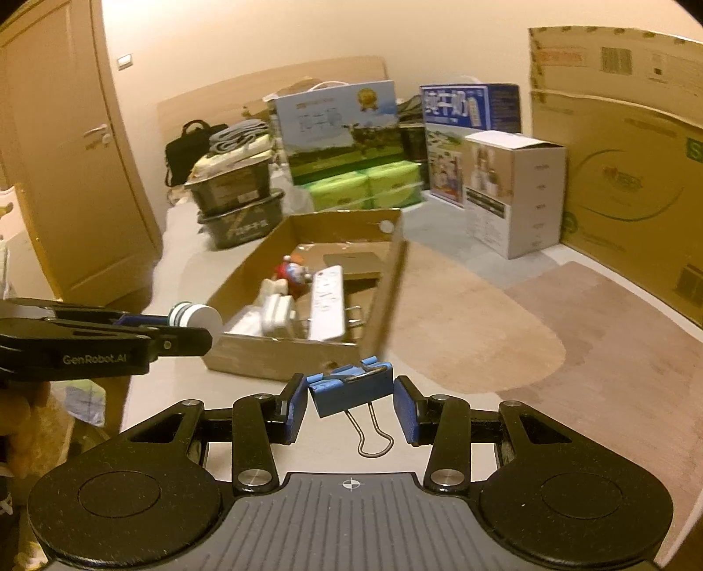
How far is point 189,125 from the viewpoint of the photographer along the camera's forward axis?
1.322 metres

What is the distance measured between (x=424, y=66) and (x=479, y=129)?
1271 millimetres

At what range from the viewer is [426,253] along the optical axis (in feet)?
1.745

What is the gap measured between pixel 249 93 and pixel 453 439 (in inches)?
70.93

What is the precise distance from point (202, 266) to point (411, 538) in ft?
2.259

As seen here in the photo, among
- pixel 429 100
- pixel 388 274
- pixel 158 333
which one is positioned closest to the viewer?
pixel 158 333

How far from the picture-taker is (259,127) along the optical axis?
1178mm

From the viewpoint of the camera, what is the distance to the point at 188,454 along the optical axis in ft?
0.205

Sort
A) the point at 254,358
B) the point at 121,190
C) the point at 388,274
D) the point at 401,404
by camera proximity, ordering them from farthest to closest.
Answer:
the point at 121,190
the point at 388,274
the point at 254,358
the point at 401,404

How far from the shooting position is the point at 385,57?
1.580 meters

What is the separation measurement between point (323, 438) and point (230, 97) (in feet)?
5.566

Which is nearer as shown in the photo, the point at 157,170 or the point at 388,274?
the point at 388,274

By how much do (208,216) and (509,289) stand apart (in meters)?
0.615

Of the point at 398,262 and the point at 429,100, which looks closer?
the point at 398,262

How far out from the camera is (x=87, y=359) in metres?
0.108

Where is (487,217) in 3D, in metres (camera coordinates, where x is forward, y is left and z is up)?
(0.495, -0.224, 0.142)

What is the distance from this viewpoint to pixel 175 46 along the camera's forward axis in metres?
1.118

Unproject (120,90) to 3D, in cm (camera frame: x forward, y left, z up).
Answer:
(110.4, 119.3, 109.9)

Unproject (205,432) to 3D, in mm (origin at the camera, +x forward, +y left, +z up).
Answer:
(83, 42, -37)

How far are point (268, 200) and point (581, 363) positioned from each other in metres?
0.639

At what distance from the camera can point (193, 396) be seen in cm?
34.9

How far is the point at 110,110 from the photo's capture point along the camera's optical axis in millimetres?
1131
